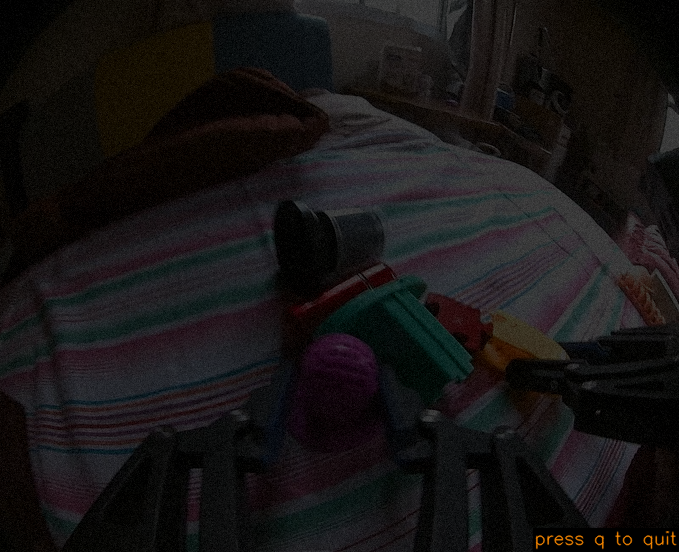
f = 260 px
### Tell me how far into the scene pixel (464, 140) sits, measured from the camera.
79.1cm

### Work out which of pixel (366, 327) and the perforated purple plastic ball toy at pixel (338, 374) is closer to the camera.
the perforated purple plastic ball toy at pixel (338, 374)

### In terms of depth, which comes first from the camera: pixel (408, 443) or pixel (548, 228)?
pixel (408, 443)

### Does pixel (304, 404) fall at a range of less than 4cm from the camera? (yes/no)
no

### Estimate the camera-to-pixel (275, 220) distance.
15.6cm

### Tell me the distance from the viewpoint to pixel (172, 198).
23.3cm

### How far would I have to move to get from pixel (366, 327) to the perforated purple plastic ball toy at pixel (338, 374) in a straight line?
3.4cm

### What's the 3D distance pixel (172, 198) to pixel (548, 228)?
46.9cm

